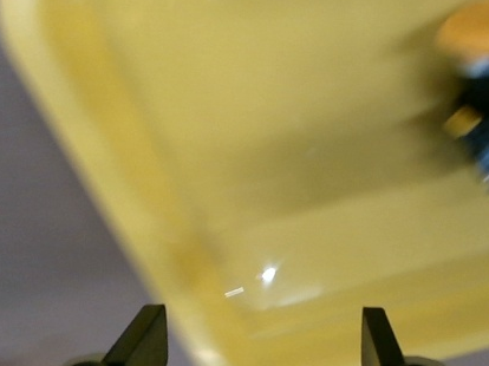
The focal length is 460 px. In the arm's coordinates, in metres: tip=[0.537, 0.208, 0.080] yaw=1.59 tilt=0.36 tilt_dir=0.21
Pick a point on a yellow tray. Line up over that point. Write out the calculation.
Yellow tray: at (217, 36)
Where the gripper would land: (263, 204)
Error right in the picture ~ -0.015 m
Error up in the picture ~ 0.087 m
Picture right, in the arm's axes = (cos(yaw), sin(yaw)) = (cos(1.59), sin(1.59)) = (-0.019, 1.000)
Picture up, in the arm's axes = (-sin(yaw), cos(yaw)) = (-1.000, -0.019)
Move = error right * picture right + error up * picture up = -0.015 * (-0.019, 1.000) + 0.087 * (-1.000, -0.019) = (-0.087, -0.017) m
Goal = tip + move = (0.537, 0.208) + (-0.087, -0.017) = (0.450, 0.191) m
Length of the move = sqrt((-0.087)**2 + (-0.017)**2) = 0.089 m
Lined up to begin with (within 0.02 m)? 0.089 >= 0.02, so no
